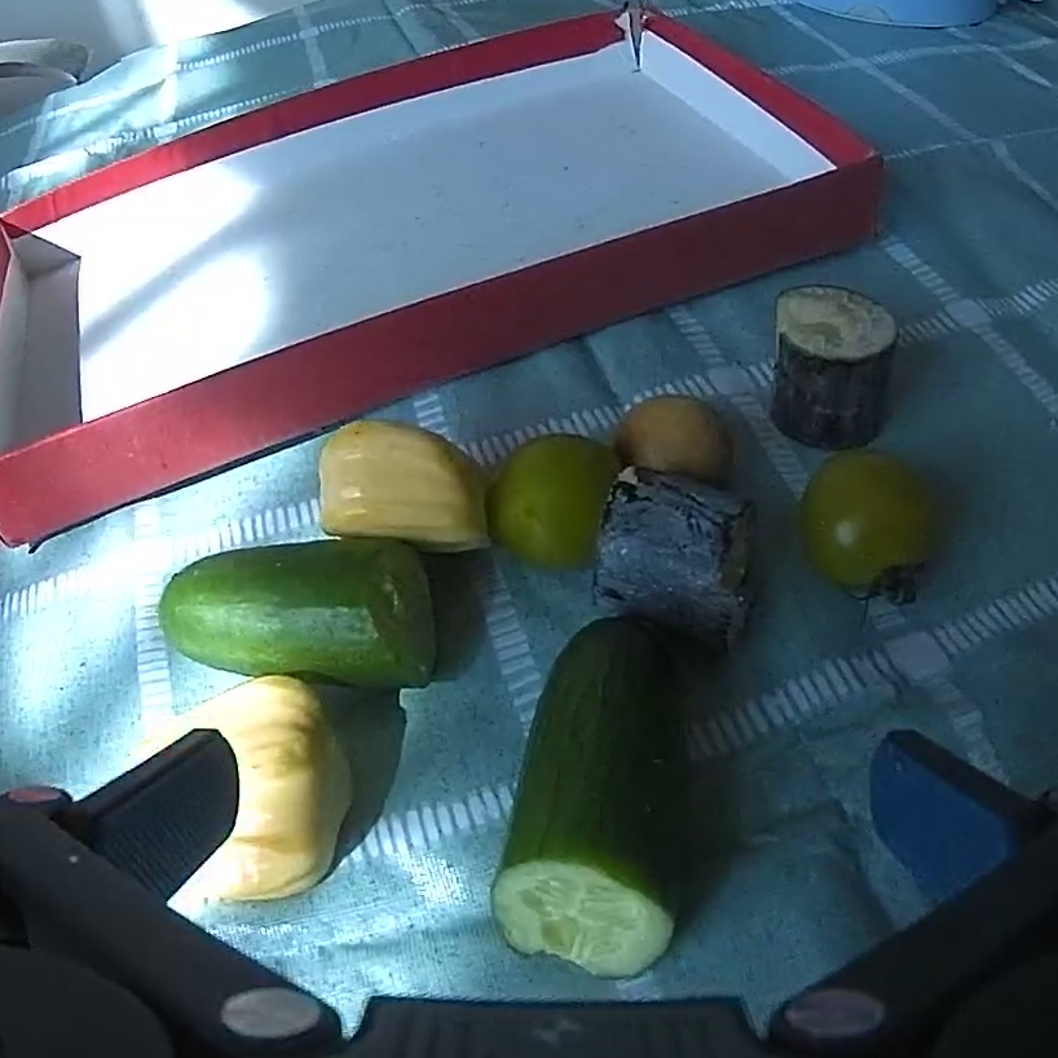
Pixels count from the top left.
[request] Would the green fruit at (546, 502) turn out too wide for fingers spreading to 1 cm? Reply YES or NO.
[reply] YES.
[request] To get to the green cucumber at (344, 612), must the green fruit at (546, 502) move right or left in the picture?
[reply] left
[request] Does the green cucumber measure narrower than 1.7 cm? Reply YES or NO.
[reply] NO.
